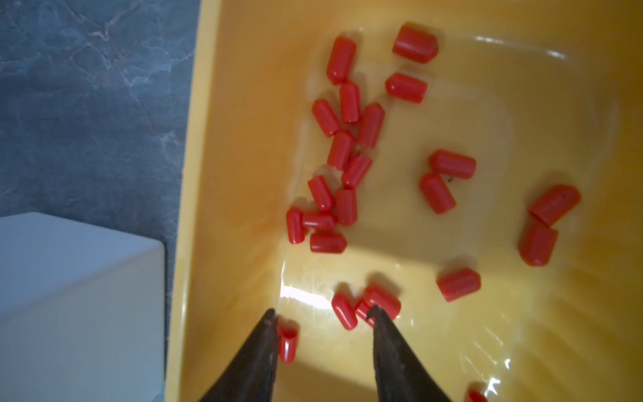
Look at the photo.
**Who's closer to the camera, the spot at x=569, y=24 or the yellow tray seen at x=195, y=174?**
the yellow tray seen at x=195, y=174

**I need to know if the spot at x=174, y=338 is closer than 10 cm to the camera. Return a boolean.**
true

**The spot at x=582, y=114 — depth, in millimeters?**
about 99 mm

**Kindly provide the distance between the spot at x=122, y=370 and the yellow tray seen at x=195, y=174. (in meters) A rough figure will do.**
about 0.14 m

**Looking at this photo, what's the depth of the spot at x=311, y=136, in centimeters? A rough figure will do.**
about 12 cm

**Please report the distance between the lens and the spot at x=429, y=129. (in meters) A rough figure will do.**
about 0.11 m

